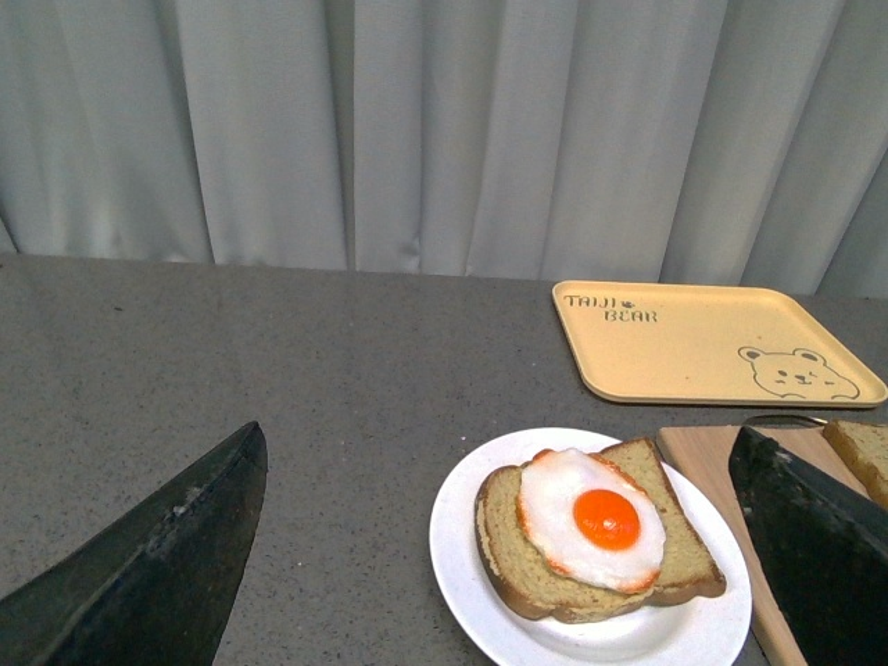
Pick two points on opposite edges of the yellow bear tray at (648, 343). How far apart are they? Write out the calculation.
Actual span ≈ 32.0 cm
Edges: (569, 340), (850, 351)
Apparent span = √((850 - 569)² + (351 - 340)²) = 281 px
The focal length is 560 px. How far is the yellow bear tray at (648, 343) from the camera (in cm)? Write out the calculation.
Distance from the camera = focal length × actual span / apparent span = 560 × 32.0 / 281 = 63.8 cm
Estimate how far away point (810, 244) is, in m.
0.716
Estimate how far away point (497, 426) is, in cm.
48.9
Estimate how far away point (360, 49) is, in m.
0.565
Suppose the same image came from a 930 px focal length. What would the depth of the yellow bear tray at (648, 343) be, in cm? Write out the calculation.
Distance from the camera = focal length × actual span / apparent span = 930 × 32.0 / 281 = 105.9 cm
